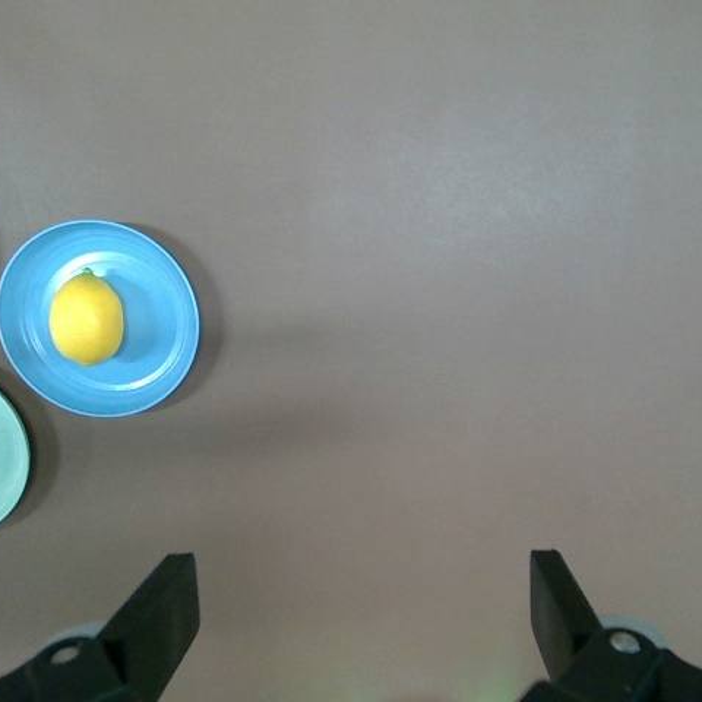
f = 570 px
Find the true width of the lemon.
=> The lemon: about 2.7 in.
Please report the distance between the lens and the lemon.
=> Maybe 20.8 in.
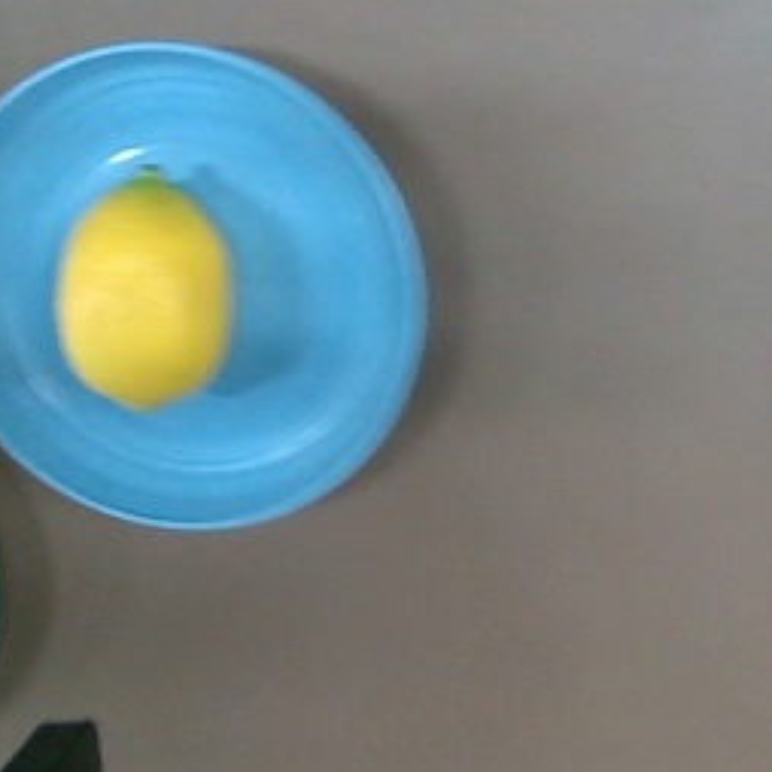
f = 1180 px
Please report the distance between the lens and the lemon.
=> Maybe 17.0 in.
